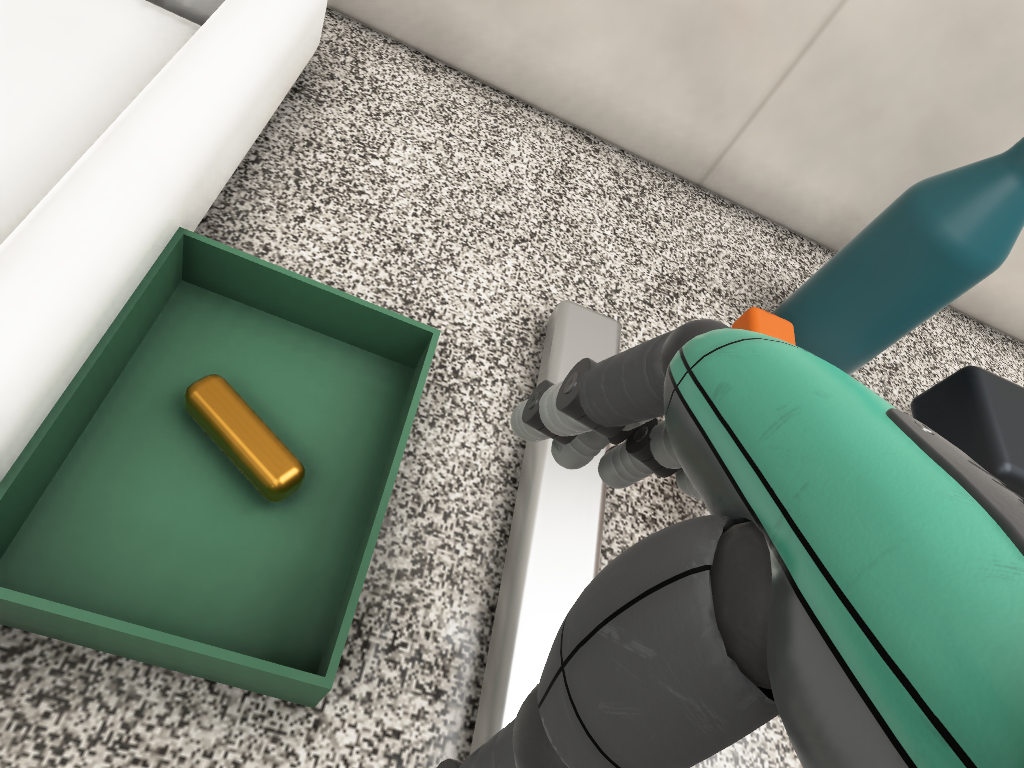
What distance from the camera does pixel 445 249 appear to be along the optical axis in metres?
0.408

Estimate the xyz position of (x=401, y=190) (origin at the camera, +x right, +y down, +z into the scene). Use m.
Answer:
(-0.065, -0.114, 0.420)

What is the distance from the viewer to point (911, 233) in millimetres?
389

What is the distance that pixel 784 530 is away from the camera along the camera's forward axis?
0.293 ft

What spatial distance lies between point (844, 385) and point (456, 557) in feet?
0.739

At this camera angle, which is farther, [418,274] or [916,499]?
[418,274]

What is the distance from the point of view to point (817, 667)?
0.254 ft

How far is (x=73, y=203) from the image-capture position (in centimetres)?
25.6

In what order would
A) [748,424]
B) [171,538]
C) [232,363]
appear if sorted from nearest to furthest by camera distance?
[748,424], [171,538], [232,363]

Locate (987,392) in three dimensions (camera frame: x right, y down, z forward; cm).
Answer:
(27.4, 0.5, 40.8)

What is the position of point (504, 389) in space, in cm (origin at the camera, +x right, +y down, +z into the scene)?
(-0.4, 0.3, 37.0)

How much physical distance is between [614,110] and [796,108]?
12.4 cm

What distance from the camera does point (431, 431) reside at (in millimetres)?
339

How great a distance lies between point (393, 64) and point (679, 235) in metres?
0.230

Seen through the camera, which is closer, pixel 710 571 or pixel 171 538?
pixel 710 571

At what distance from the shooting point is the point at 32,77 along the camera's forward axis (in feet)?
1.097

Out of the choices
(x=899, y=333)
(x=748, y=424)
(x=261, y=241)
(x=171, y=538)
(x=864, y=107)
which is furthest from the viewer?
(x=864, y=107)

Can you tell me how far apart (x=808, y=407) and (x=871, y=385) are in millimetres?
447

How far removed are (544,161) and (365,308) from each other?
0.226 meters

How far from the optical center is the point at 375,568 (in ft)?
0.963

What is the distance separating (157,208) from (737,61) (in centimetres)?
37.3

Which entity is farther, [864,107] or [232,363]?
[864,107]

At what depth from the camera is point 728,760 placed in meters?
0.308
